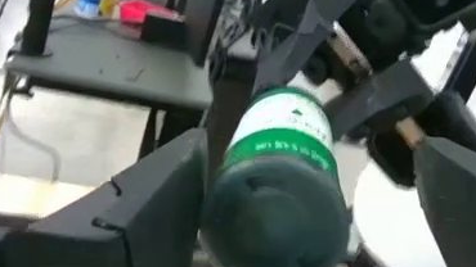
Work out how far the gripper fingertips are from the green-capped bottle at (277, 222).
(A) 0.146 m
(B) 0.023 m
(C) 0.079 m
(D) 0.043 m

(B) 0.023 m

